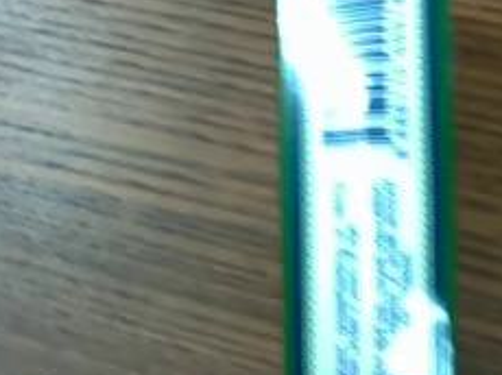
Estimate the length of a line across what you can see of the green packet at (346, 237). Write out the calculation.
Physical size ≈ 2.3 cm
Edge pixels: (284, 239), (454, 236)
Size in the image = √((454 − 284)² + (239 − 236)²) = 170 px
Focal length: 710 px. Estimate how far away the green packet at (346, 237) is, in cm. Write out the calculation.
Distance = focal length × physical size ÷ size in the image = 710 × 2.3 ÷ 170 = 9.6 cm
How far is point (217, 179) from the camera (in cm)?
13.5
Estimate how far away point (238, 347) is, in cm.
13.2
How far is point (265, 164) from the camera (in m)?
0.134
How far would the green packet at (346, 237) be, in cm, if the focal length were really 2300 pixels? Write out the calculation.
Distance = focal length × physical size ÷ size in the image = 2300 × 2.3 ÷ 170 = 31.1 cm
